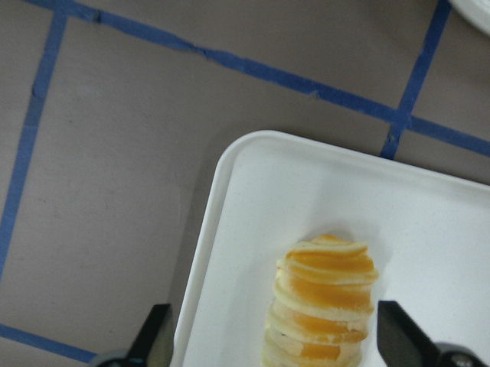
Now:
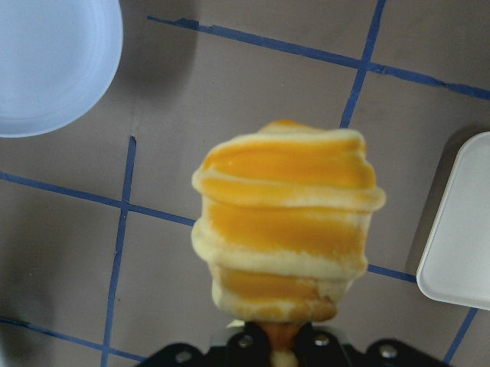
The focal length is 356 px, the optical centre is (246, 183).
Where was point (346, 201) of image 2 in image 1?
moved
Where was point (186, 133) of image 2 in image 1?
out of view
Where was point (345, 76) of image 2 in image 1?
[31, 20]
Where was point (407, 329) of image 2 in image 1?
out of view
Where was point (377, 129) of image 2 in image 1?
[90, 116]
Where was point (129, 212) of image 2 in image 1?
out of view
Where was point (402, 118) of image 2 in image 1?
[129, 99]
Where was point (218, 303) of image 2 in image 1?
moved
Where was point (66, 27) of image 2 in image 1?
out of view
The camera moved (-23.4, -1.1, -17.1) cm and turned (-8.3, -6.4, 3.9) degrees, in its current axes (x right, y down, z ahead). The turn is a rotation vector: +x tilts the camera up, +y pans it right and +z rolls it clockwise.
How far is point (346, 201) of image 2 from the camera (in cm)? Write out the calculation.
Match in image 1: it moved, so can't triangulate
Depth by eye ≈ 11.2 cm
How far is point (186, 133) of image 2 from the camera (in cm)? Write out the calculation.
Match in image 1: out of view, so can't triangulate
Depth by eye ≈ 43.8 cm
